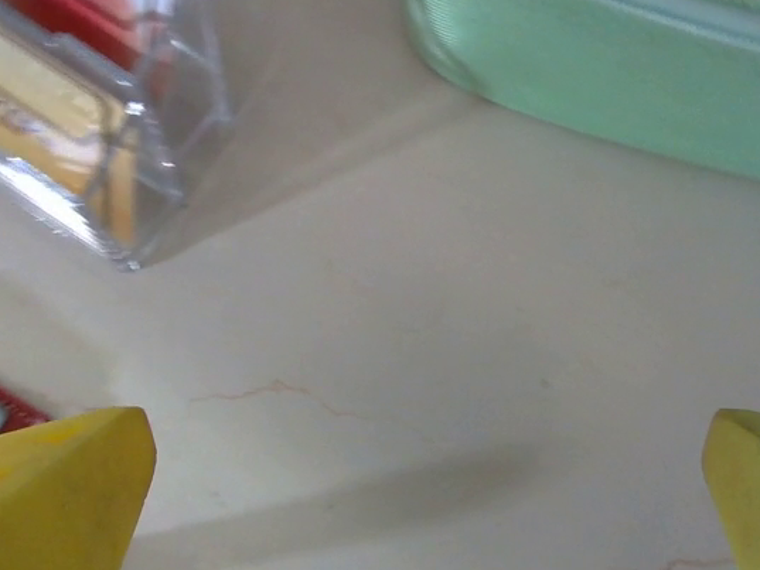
the cards at (57, 112) forward distance from tips along the tool axis (metres) ... 0.08
the mint-green zip pouch at (651, 57) forward distance from tips along the tool axis (metres) ... 0.07
the cards at (57, 112) offset from gripper (L/R) (metres; count left as positive) ... 0.10
gripper lateral delta to the mint-green zip pouch at (651, 57) (metres; positive means left) ... -0.05
the mint-green zip pouch at (651, 57) above/below tool axis (wrist cam) (metres; use signs: + is down) ... -0.05
